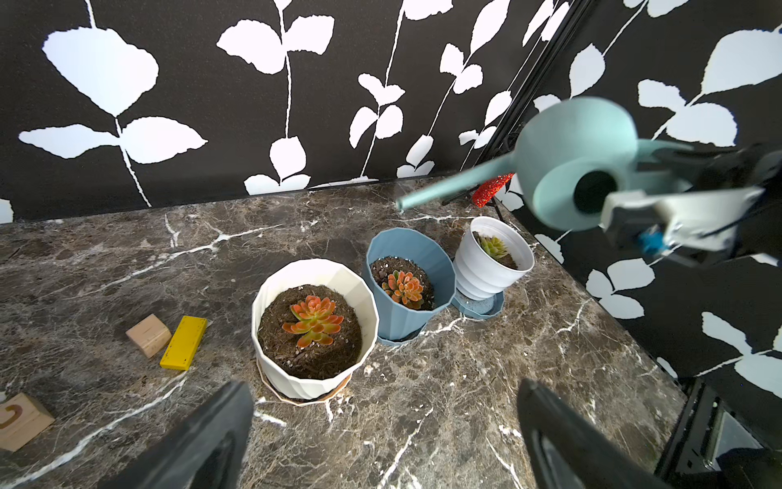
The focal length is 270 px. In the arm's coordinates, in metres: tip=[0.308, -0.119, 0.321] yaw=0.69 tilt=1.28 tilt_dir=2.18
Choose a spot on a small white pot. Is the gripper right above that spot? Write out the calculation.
Small white pot: at (305, 272)
Spot straight below the gripper: below the picture
Error right in the picture ≈ -0.049 m
Error up in the picture ≈ 0.188 m
Picture right, in the arm's axes = (cos(yaw), sin(yaw)) = (cos(0.69), sin(0.69)) = (0.771, 0.637)
Picture up, in the arm's axes = (-sin(yaw), cos(yaw)) = (-0.637, 0.771)
Move = error right × picture right + error up × picture up = -0.049 × (0.771, 0.637) + 0.188 × (-0.637, 0.771) = (-0.158, 0.114) m
Goal = tip + move = (0.308, -0.119) + (-0.158, 0.114) = (0.150, -0.005) m
Length of the move = √((-0.158)² + 0.114²) = 0.195 m
Lined up (within 0.02 m)? 0.195 ≥ 0.02, so no
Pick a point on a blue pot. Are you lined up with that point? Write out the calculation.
Blue pot: at (400, 241)
Spot straight below the gripper: below the picture
Error right in the picture ≈ 0.084 m
Error up in the picture ≈ 0.281 m
Picture right, in the arm's axes = (cos(yaw), sin(yaw)) = (cos(0.69), sin(0.69)) = (0.771, 0.637)
Picture up, in the arm's axes = (-sin(yaw), cos(yaw)) = (-0.637, 0.771)
Move = error right × picture right + error up × picture up = 0.084 × (0.771, 0.637) + 0.281 × (-0.637, 0.771) = (-0.114, 0.270) m
Goal = tip + move = (0.308, -0.119) + (-0.114, 0.270) = (0.194, 0.151) m
Length of the move = √((-0.114)² + 0.270²) = 0.293 m
Lined up (within 0.02 m)? 0.293 ≥ 0.02, so no
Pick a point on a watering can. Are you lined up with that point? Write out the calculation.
Watering can: at (576, 155)
Spot straight below the gripper: below the picture
Error right in the picture ≈ 0.208 m
Error up in the picture ≈ 0.234 m
Picture right, in the arm's axes = (cos(yaw), sin(yaw)) = (cos(0.69), sin(0.69)) = (0.771, 0.637)
Picture up, in the arm's axes = (-sin(yaw), cos(yaw)) = (-0.637, 0.771)
Move = error right × picture right + error up × picture up = 0.208 × (0.771, 0.637) + 0.234 × (-0.637, 0.771) = (0.011, 0.313) m
Goal = tip + move = (0.308, -0.119) + (0.011, 0.313) = (0.319, 0.194) m
Length of the move = √(0.011² + 0.313²) = 0.313 m
Lined up (within 0.02 m)? 0.313 ≥ 0.02, so no
